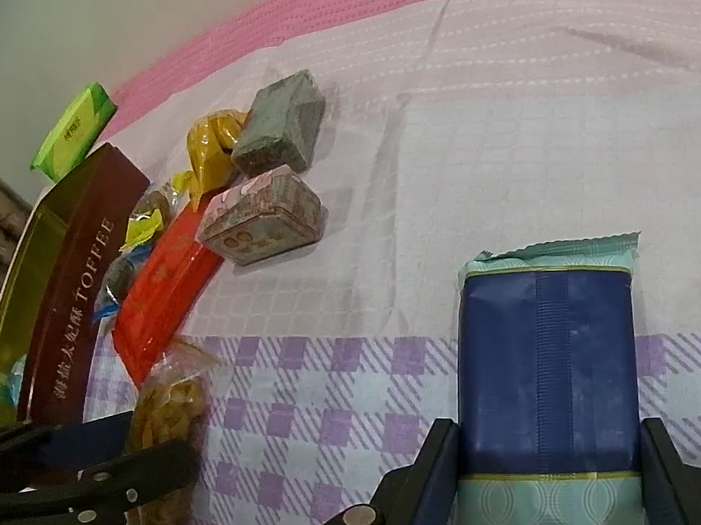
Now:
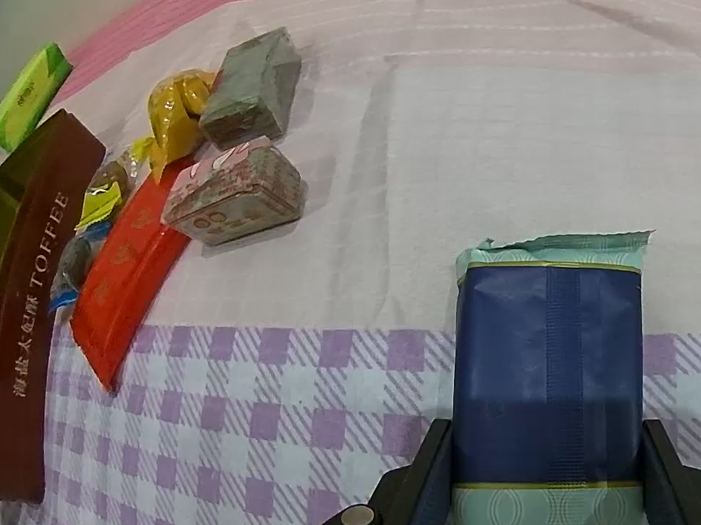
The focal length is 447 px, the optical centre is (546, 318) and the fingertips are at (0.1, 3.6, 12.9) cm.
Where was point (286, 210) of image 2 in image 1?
[306, 232]
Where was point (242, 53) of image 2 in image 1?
[269, 95]
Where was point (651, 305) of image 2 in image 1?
[640, 307]
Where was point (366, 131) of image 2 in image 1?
[379, 164]
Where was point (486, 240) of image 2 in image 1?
[482, 252]
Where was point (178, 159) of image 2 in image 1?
[213, 190]
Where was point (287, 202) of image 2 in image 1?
[307, 225]
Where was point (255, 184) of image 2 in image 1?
[276, 207]
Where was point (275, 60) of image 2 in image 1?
[298, 100]
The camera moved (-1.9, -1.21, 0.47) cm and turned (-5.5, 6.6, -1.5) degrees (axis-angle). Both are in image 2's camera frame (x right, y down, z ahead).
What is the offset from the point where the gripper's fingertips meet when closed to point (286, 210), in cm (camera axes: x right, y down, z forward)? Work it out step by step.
Same point in image 1: (306, 232)
Lens distortion: large, but it has little effect on this depth
With the camera's turn undone = (306, 232) rotated by (5.5, -6.6, 1.5) degrees = (231, 171)
Disparity in x = 231 − 286 = -55 px
Pixels from centre = 231 − 546 = -315 px
Depth = (focal length × move right − pixels from centre × move ahead) ÷ disparity = (447 × (-1.9) − (-315) × 0.47) ÷ (-55) = (-849.3 − (-148.05)) ÷ (-55) = -701.25 ÷ (-55) = 12.8 cm
Right of the camera ≈ -8.7 cm
Down from the camera ≈ -3.6 cm
Offset = (right, down, depth) − fingertips = (-8.7, -3.6, 12.8) − (0.1, 3.6, 12.9) = (-8.8, -7.2, -0.1) cm
Is that point where the fingertips would close? no
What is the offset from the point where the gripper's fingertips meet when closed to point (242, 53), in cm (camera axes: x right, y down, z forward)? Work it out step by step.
Same point in image 1: (269, 95)
Lens distortion: too large to triangulate
Estimated depth ≈ 14.4 cm
Right of the camera ≈ -14.2 cm
Down from the camera ≈ -12.4 cm
Offset = (right, down, depth) − fingertips = (-14.2, -12.4, 14.4) − (0.1, 3.6, 12.9) = (-14.3, -16.0, 1.5) cm
Is that point where the fingertips would close? no
